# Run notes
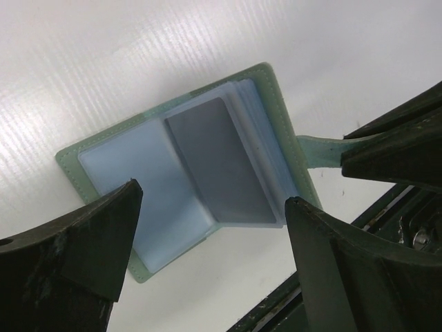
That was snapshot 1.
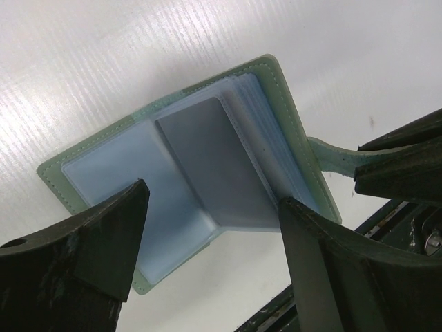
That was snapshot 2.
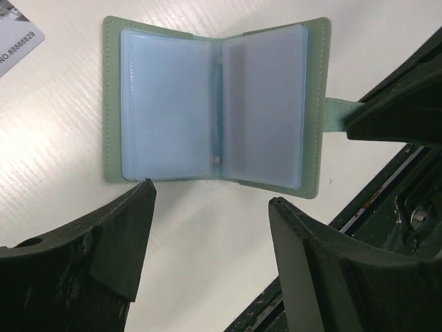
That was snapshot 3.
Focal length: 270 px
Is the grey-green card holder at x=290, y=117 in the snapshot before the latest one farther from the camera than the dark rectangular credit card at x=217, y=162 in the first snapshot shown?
No
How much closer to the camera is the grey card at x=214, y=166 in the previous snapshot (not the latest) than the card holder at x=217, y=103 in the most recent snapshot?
43 millimeters
